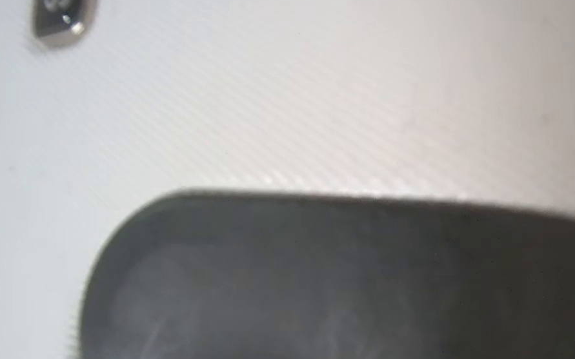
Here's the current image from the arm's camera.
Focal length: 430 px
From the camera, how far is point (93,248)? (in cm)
about 7.8 cm
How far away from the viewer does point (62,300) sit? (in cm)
about 7.9 cm
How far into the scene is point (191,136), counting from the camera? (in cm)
about 7.1 cm
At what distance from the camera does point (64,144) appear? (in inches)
about 3.5 in
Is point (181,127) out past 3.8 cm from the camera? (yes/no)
yes
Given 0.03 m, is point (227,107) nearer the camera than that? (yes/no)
no
